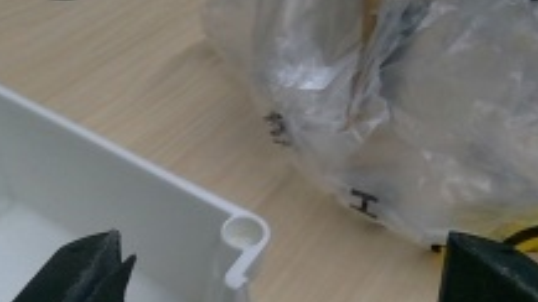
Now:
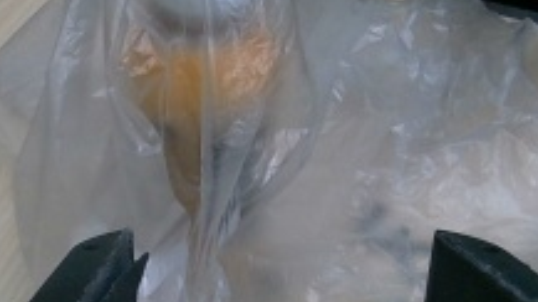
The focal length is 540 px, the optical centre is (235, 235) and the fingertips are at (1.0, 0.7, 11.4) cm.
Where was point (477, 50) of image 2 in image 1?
out of view
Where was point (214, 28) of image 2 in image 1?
out of view
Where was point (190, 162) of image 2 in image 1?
[375, 0]
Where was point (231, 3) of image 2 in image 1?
out of view
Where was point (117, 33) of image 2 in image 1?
out of view
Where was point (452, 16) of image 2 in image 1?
out of view
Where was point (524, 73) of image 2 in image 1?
out of view
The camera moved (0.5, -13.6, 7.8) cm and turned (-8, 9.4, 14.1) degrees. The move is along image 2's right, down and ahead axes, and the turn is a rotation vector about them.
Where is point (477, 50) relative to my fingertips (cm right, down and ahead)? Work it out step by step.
Same point in image 1: out of view, so can't triangulate
Estimated depth ≈ 31.3 cm
Right of the camera = (x − centre x) × depth ÷ focal length = (477 − 235) × 31.3 ÷ 540 = 14.0 cm
Down from the camera = (y − centre y) × depth ÷ focal length = (50 − 235) × 31.3 ÷ 540 = -10.7 cm
Offset = (right, down, depth) − fingertips = (14.0, -10.7, 31.3) − (1.0, 0.7, 11.4) = (13.0, -11.4, 19.9) cm
Is that point where the fingertips would close? no
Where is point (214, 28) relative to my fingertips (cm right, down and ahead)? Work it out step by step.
Same point in image 1: out of view, so can't triangulate
Estimated depth ≈ 16.2 cm
Right of the camera = (x − centre x) × depth ÷ focal length = (214 − 235) × 16.2 ÷ 540 = -0.6 cm
Down from the camera = (y − centre y) × depth ÷ focal length = (28 − 235) × 16.2 ÷ 540 = -6.2 cm
Offset = (right, down, depth) − fingertips = (-0.6, -6.2, 16.2) − (1.0, 0.7, 11.4) = (-1.6, -6.9, 4.8) cm
Is that point where the fingertips would close? no
